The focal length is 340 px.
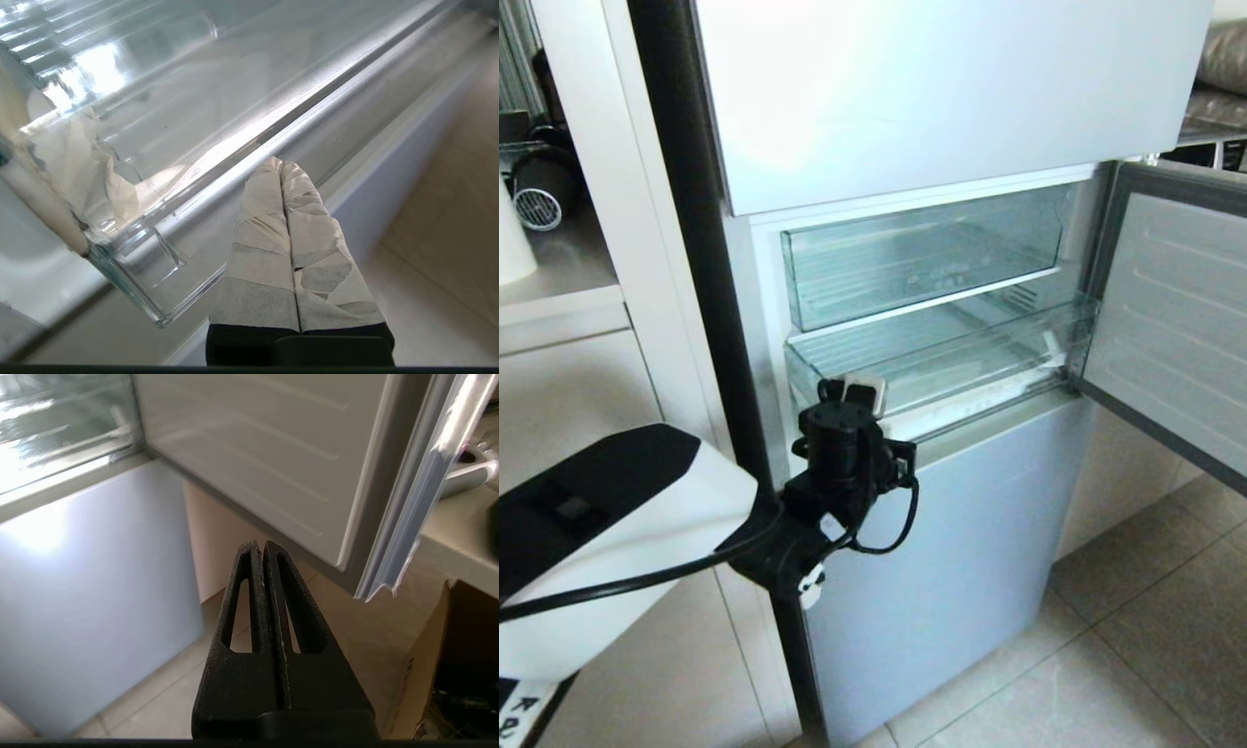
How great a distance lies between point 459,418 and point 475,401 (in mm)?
15

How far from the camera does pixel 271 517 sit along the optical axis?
1.631ft

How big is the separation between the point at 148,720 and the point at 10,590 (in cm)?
65.7

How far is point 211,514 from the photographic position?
1.10m

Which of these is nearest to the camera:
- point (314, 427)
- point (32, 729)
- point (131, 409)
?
point (314, 427)

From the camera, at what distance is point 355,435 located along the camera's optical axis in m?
0.33

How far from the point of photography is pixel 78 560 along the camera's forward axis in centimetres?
74.1

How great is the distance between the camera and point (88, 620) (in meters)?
0.85

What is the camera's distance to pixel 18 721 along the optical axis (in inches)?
37.41

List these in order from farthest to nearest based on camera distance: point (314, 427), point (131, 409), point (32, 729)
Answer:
point (32, 729)
point (131, 409)
point (314, 427)

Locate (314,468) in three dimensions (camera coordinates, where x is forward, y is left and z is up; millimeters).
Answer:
(390, -74, 107)

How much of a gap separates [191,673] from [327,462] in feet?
3.38

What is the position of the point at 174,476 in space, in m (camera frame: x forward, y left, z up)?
(0.830, 0.188, 0.210)

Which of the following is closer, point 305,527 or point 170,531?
point 305,527

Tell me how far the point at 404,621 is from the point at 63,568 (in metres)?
1.25

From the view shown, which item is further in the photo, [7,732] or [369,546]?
[7,732]

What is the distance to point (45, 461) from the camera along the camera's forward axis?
655 mm

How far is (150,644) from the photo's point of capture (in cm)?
108.0

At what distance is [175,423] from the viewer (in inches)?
23.70

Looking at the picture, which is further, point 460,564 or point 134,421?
point 134,421

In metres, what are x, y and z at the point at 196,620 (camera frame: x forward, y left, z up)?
(1.205, 0.192, -0.213)

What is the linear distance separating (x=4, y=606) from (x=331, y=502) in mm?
684

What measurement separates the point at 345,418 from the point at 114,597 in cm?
74.7
